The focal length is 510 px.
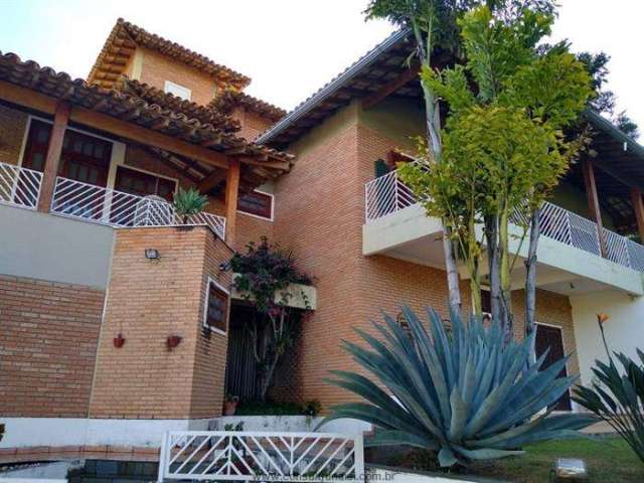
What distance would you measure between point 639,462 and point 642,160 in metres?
11.0

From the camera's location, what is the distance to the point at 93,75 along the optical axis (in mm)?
18234

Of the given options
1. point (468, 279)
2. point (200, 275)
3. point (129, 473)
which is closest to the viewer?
point (129, 473)

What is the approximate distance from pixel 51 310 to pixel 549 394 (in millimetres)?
7281

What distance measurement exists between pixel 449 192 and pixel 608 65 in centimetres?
1007

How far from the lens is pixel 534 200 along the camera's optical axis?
7289 millimetres

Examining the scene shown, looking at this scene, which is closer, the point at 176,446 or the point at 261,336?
the point at 176,446

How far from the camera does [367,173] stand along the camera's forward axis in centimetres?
1180

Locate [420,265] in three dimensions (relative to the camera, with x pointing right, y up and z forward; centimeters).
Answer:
(230, -55, 1187)

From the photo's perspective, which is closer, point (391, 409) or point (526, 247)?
point (391, 409)

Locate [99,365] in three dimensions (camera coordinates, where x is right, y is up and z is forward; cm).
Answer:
(-362, -202, 823)

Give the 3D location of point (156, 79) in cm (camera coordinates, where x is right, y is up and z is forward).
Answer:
(-541, 528, 1658)

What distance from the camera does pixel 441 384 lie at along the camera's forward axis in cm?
456

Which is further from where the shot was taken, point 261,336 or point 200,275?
point 261,336

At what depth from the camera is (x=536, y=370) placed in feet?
15.7

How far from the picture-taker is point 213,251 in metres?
9.53

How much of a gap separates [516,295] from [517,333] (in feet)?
3.80

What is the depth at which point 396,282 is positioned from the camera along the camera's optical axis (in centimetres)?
1129

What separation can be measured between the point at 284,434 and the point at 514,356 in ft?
8.51

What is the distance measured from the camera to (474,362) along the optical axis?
4.65 meters

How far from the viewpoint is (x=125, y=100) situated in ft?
29.1

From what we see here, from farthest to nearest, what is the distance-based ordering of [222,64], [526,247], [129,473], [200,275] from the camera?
[222,64], [526,247], [200,275], [129,473]

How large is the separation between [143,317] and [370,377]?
173 inches
